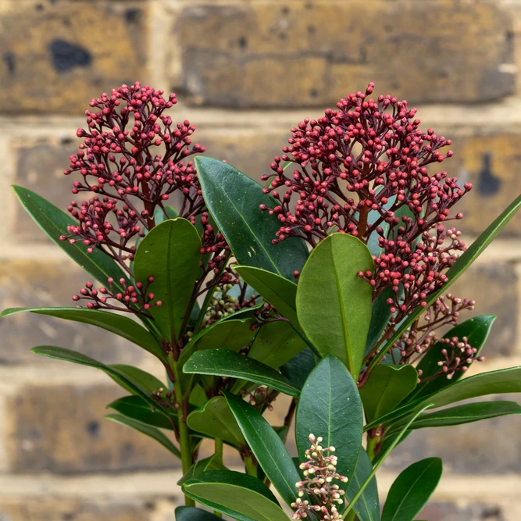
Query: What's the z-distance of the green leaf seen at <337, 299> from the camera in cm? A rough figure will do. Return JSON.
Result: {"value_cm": 51}
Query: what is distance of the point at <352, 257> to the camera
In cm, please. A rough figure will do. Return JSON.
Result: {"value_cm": 50}
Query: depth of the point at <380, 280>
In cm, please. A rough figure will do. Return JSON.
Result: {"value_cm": 51}
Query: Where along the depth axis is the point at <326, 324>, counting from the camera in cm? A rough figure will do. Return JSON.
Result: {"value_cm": 52}
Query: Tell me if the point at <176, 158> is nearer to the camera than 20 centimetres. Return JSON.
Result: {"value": false}
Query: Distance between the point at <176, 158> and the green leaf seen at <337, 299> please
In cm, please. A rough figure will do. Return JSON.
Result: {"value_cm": 13}
